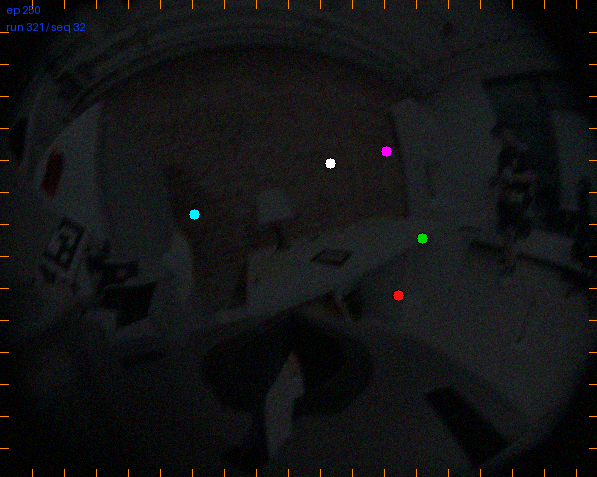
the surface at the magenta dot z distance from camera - 117.3 centimetres
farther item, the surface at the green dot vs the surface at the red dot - The surface at the red dot
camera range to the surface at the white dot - 100.5 centimetres
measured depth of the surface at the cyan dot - 77.3 centimetres
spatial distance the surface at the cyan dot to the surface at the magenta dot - 180.6 centimetres
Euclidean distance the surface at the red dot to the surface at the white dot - 109.4 centimetres
